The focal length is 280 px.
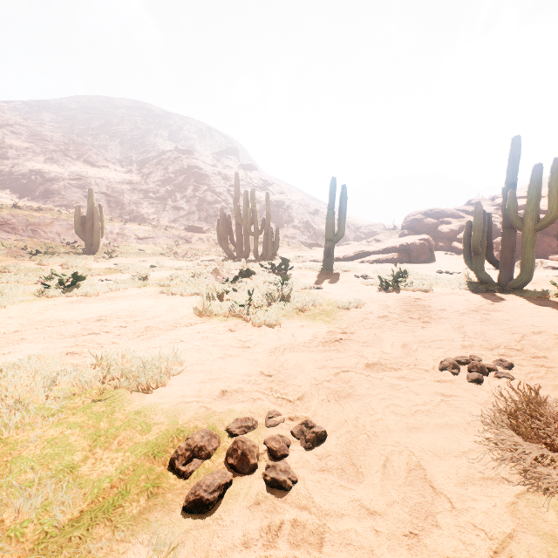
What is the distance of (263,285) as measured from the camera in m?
7.16

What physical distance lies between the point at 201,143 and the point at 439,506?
8846 centimetres

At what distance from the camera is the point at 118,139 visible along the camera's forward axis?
6825cm

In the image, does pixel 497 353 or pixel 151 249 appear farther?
pixel 151 249

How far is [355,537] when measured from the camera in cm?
114

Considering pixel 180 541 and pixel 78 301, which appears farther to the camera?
pixel 78 301

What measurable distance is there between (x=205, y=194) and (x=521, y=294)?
166 ft

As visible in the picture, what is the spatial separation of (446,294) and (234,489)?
6771mm

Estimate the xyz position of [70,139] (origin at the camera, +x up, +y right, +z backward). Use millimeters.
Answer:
(31059, -46637, -62312)

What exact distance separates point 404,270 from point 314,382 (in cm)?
668

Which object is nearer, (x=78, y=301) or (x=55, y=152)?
(x=78, y=301)

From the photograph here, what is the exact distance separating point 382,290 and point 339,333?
151 inches

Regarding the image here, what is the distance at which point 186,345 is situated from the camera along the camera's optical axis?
10.7ft

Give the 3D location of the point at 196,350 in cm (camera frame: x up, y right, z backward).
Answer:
(-79, -91, -309)

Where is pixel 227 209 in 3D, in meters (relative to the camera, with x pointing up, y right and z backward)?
(12.17, -9.11, -48.97)

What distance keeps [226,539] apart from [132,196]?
182ft

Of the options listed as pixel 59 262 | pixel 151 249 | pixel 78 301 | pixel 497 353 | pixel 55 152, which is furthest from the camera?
pixel 55 152

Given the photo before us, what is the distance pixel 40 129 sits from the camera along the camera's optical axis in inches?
2452

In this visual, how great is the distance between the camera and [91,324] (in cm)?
404

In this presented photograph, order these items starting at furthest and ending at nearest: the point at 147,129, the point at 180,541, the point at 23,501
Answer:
the point at 147,129 > the point at 23,501 > the point at 180,541

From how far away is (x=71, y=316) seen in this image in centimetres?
450

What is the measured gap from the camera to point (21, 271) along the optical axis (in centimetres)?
952

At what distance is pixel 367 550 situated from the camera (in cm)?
110
